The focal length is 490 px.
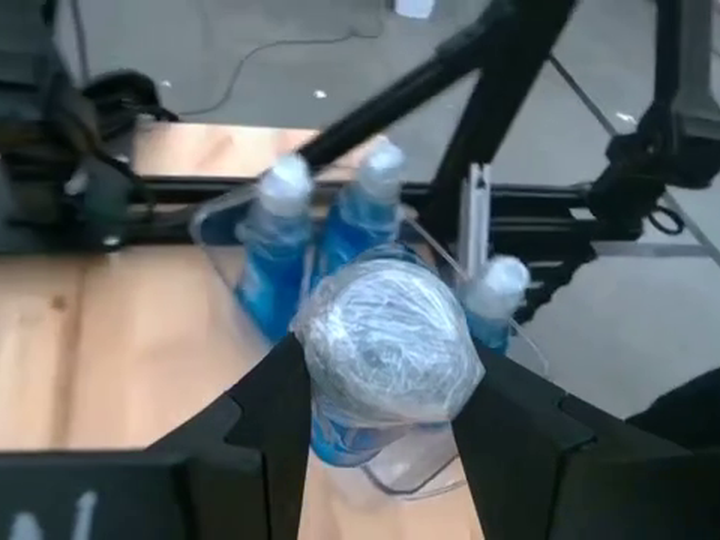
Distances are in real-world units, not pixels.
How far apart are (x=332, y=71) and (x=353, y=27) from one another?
0.546 meters

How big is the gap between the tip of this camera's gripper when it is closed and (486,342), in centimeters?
20.5

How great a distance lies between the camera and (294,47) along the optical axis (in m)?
2.495

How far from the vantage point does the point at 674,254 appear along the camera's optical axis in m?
2.080

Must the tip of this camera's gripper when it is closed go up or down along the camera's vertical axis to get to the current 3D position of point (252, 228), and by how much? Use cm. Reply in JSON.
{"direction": "up", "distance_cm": 4.8}

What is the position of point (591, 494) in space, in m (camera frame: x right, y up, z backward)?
(0.026, -0.025, -0.055)

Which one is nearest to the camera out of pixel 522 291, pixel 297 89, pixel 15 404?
pixel 522 291

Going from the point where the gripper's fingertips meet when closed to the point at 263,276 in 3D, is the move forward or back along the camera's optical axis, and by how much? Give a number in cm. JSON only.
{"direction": "forward", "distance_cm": 22.3}

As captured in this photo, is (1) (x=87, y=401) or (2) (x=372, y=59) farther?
(2) (x=372, y=59)

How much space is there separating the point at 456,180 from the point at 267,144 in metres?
0.233

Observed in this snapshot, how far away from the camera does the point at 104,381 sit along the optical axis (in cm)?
34.9

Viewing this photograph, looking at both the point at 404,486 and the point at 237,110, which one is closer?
the point at 404,486

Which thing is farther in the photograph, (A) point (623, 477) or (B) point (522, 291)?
(B) point (522, 291)

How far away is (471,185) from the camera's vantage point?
45.3 cm

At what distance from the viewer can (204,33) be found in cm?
237.9

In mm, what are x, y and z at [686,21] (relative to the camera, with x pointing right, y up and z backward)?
(336, 256, -514)

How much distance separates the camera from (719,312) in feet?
6.258

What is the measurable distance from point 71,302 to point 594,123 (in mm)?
2881

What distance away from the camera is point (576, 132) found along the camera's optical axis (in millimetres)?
2570

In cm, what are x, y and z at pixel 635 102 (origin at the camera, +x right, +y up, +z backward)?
(164.1, 100.0, -296.6)

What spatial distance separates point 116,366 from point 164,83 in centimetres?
203.1

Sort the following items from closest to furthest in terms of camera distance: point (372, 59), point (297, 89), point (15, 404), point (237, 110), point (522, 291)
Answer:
point (522, 291) → point (15, 404) → point (237, 110) → point (297, 89) → point (372, 59)

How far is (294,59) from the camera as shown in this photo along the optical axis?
242.1 centimetres

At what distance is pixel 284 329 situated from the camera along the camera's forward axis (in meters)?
0.357

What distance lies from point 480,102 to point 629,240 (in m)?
0.334

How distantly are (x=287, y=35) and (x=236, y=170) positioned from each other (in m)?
2.344

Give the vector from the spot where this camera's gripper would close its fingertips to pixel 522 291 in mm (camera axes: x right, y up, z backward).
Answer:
(86, 8, -168)
